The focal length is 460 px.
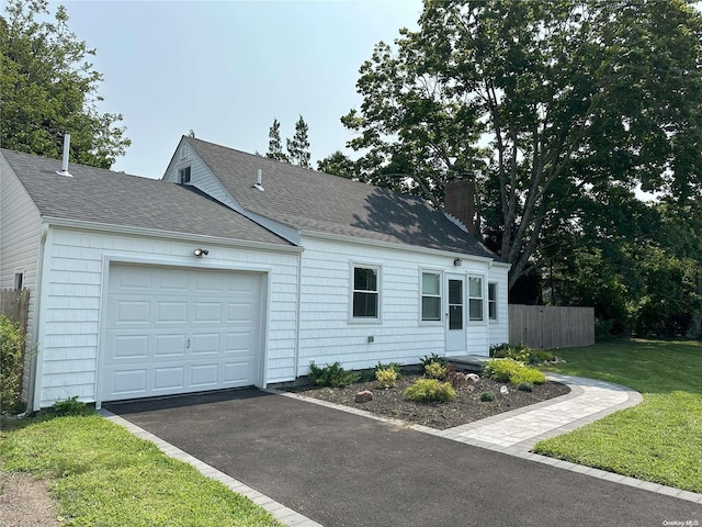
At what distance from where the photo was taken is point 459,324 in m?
13.8

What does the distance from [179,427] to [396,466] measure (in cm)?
313

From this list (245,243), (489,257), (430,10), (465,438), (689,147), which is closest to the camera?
(465,438)

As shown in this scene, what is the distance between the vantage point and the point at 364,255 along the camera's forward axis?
11312mm

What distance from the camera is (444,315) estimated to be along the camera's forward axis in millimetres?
13258

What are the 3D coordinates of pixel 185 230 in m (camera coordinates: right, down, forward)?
(-3.01, -0.61, 8.37)

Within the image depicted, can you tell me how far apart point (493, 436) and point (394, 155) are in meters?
20.5

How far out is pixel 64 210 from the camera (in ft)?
23.6

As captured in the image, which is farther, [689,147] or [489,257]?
[689,147]

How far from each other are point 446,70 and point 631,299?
15.9 m

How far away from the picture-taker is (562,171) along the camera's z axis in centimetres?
2234

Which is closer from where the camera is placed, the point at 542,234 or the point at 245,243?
the point at 245,243

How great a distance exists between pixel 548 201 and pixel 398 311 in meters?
13.8

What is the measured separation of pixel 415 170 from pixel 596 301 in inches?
503

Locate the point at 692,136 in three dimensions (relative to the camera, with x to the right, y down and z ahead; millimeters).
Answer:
(13151, -4876, 17672)

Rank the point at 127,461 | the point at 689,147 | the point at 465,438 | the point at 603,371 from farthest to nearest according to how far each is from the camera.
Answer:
the point at 689,147
the point at 603,371
the point at 465,438
the point at 127,461

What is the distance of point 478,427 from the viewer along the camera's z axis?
22.1 ft

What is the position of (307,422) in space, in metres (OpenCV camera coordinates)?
(-0.65, 2.38, 6.88)

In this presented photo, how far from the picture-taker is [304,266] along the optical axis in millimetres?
10055

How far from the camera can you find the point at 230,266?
8.81 metres

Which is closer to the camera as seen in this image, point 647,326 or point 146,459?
point 146,459

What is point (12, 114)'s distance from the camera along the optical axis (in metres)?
22.4

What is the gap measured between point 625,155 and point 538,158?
3.72 meters
